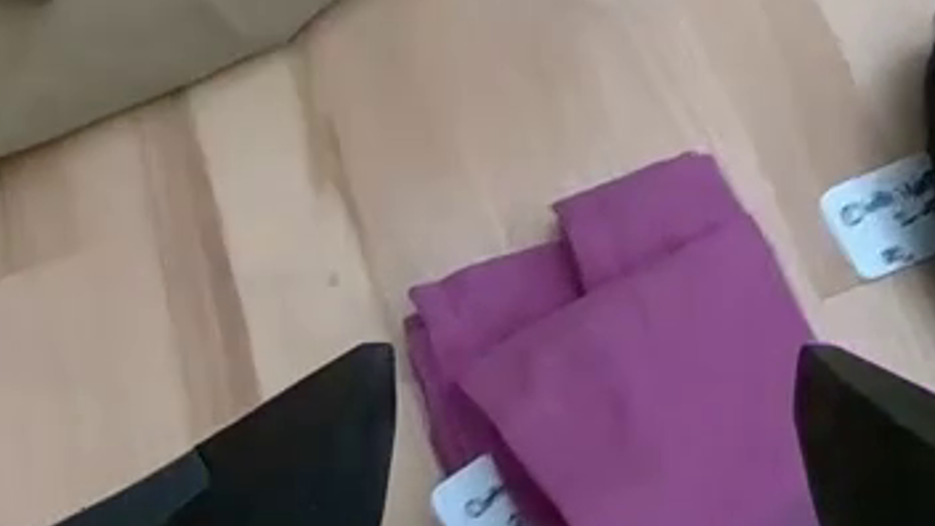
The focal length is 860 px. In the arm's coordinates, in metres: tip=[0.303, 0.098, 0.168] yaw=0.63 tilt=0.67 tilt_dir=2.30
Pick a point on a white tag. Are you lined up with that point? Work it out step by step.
White tag: pixel (476, 514)
Going straight down, the gripper lands at: (594, 441)
Gap right in the picture ≈ -0.034 m
Gap up in the picture ≈ -0.017 m
Picture right, in the arm's axes = (cos(yaw), sin(yaw)) = (cos(0.63), sin(0.63)) = (0.808, 0.589)
Picture up, in the arm's axes = (-sin(yaw), cos(yaw)) = (-0.589, 0.808)
Move = gap right * picture right + gap up * picture up = -0.034 * (0.808, 0.589) + (-0.017) * (-0.589, 0.808) = (-0.017, -0.034) m
New position = tip + move = (0.303, 0.098) + (-0.017, -0.034) = (0.286, 0.064) m
Length of the move = sqrt((-0.017)^2 + (-0.034)^2) = 0.038 m
Lined up (within 0.02 m)? 0.038 >= 0.02, so no
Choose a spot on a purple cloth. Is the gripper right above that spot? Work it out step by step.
Purple cloth: pixel (606, 344)
Going straight down, the gripper lands at: (594, 441)
Gap right in the picture ≈ 0.004 m
Gap up in the picture ≈ 0.028 m
Picture right, in the arm's axes = (cos(yaw), sin(yaw)) = (cos(0.63), sin(0.63)) = (0.808, 0.589)
Picture up, in the arm's axes = (-sin(yaw), cos(yaw)) = (-0.589, 0.808)
Move = gap right * picture right + gap up * picture up = 0.004 * (0.808, 0.589) + 0.028 * (-0.589, 0.808) = (-0.013, 0.025) m
New position = tip + move = (0.303, 0.098) + (-0.013, 0.025) = (0.290, 0.123) m
Length of the move = sqrt((-0.013)^2 + 0.025^2) = 0.028 m
Lined up (within 0.02 m)? 0.028 >= 0.02, so no
